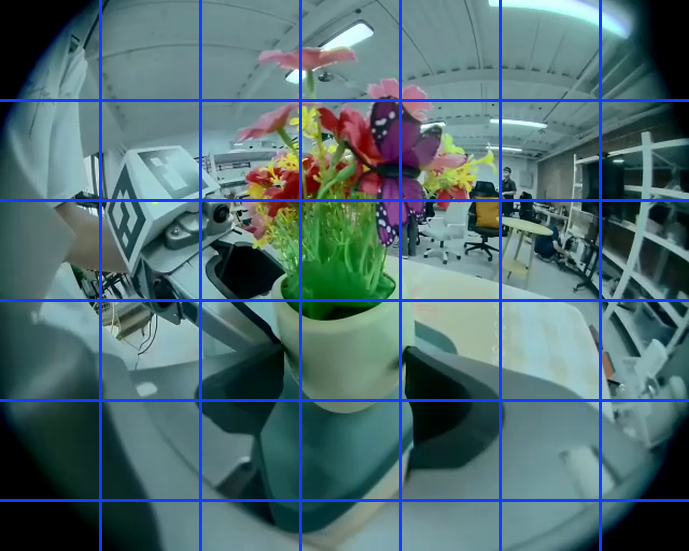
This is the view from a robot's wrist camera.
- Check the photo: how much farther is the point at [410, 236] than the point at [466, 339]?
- Approx. 80.7 in.
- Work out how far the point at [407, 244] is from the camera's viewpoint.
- Approx. 86.7 in.
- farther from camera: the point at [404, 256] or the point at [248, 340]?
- The point at [404, 256].
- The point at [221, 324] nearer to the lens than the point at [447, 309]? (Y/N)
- Y.
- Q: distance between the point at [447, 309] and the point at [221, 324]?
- Approx. 11.2 in.
